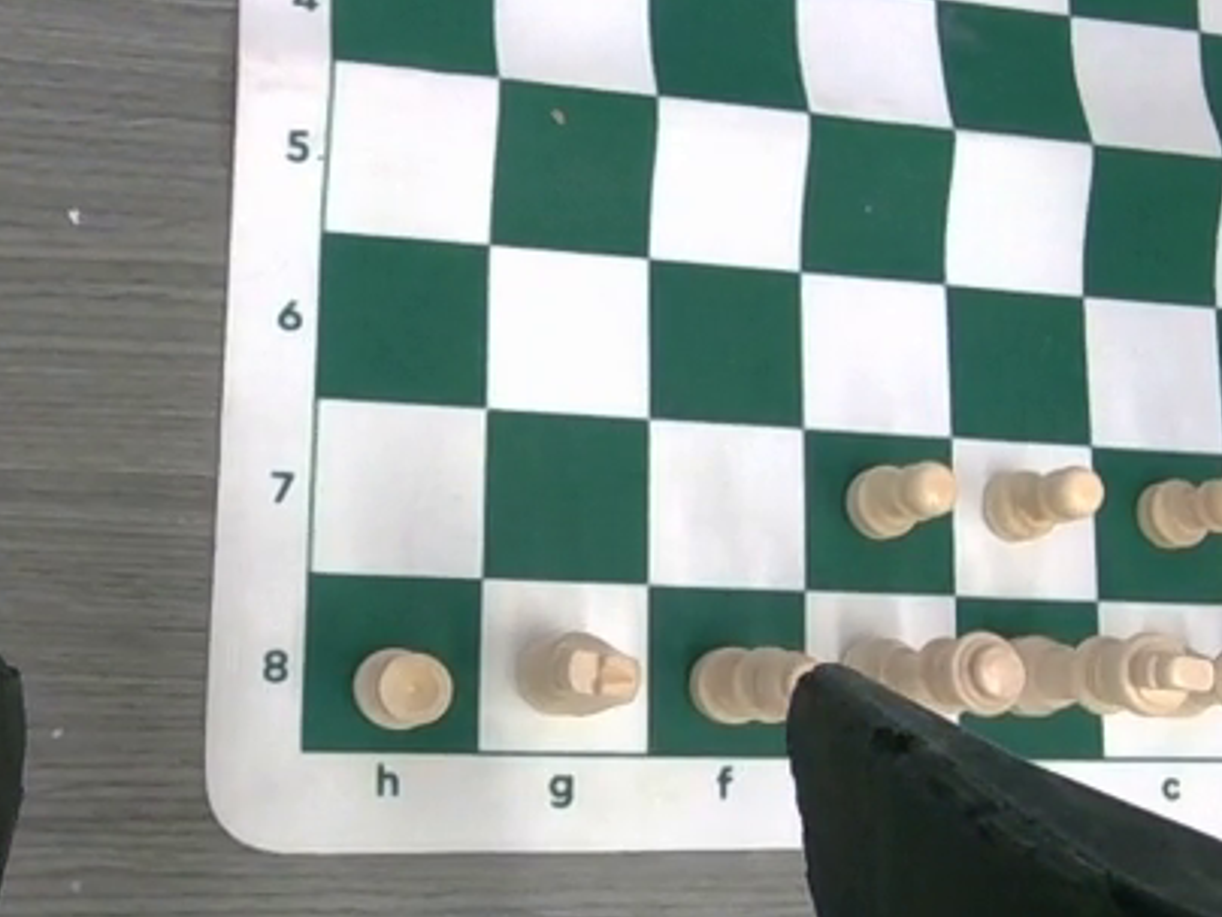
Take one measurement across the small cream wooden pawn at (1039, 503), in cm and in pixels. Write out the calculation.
Real span: about 2.5 cm
Opposite edges: (984, 507), (1101, 500)
Span in the image = sqrt((1101 - 984)^2 + (507 - 500)^2) = 117 px
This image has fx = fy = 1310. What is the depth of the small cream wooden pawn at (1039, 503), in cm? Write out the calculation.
Depth = focal length * real span / span in the image = 1310 * 2.5 / 117 = 28.0 cm
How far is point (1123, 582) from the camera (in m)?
0.306
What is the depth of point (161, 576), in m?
0.268
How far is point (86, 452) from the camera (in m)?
0.269
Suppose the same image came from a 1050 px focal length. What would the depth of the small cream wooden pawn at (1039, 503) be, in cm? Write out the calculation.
Depth = focal length * real span / span in the image = 1050 * 2.5 / 117 = 22.4 cm
